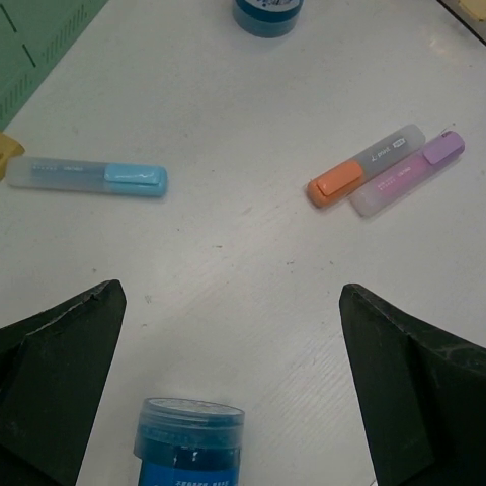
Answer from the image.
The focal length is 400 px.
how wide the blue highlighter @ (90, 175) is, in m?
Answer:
0.024 m
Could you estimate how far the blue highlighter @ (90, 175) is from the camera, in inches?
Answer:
11.7 in
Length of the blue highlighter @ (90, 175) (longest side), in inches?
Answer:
4.8 in
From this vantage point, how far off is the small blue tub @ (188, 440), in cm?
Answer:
21.5 cm
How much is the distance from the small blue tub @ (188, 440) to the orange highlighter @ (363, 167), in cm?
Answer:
24.1 cm
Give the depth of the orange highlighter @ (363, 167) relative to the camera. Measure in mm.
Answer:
327 mm
